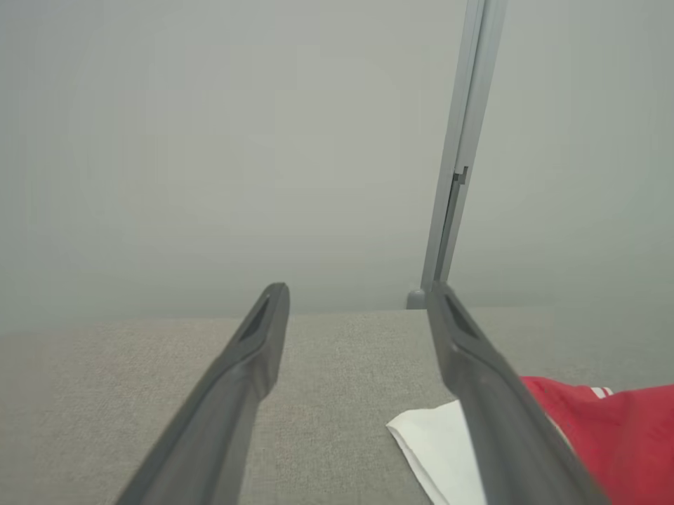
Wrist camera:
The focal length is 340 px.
So how much further back is the spot at (x=505, y=300) than the spot at (x=656, y=342), then in cm?
Estimated 41.9 centimetres.
So how much further back is the spot at (x=590, y=62) than the spot at (x=665, y=340), then in cm?
Estimated 21.8 centimetres.
The spot at (x=623, y=251) is how far from the spot at (x=505, y=300) in cm?
About 31.3 centimetres apart.
Does the spot at (x=538, y=280) lie beyond 32 centimetres of the camera? True or false?
True
please estimate depth for the spot at (x=227, y=290)
Give it in cm.
Somewhere near 68.4 centimetres.
